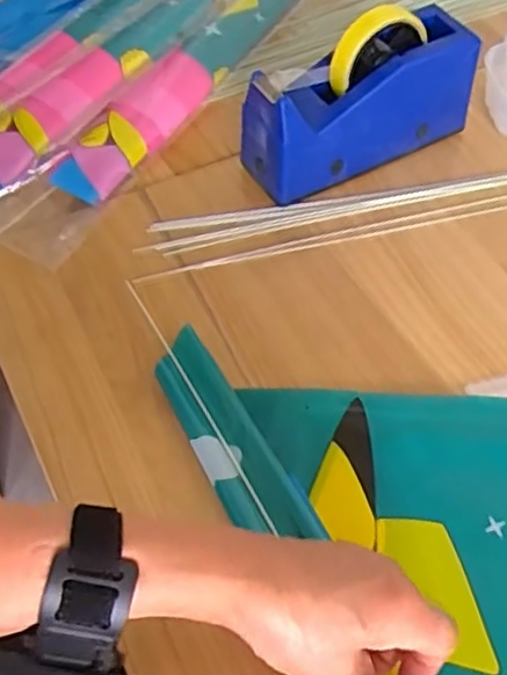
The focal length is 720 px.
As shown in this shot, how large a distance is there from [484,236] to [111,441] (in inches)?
13.12

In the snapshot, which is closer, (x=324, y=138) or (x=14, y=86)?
(x=324, y=138)

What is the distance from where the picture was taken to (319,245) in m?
0.585

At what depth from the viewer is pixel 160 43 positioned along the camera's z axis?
2.399ft

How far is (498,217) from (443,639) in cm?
37.1

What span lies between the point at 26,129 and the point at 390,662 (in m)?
0.542

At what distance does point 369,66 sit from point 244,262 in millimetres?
189

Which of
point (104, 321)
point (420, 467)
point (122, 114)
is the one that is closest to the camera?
point (420, 467)

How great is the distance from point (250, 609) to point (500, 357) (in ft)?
0.965

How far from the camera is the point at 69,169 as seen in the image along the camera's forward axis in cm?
62.2

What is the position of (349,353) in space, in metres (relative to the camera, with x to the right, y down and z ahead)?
(0.072, 0.011, 0.522)

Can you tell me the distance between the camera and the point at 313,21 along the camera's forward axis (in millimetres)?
780

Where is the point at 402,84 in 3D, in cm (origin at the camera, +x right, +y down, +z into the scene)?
(12.2, -20.6, 57.7)

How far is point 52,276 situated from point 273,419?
209 mm

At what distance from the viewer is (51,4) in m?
0.833

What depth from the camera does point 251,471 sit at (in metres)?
0.461

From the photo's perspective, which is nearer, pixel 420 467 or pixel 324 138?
pixel 420 467

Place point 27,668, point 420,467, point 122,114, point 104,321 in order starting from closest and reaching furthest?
point 27,668
point 420,467
point 104,321
point 122,114

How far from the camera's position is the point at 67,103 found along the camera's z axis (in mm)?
669

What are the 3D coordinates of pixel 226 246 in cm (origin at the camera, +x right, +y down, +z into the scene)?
(-2.0, -7.4, 58.2)

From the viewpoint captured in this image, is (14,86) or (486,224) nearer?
(486,224)

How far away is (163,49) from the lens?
2.390 feet

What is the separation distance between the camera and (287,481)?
0.457 metres
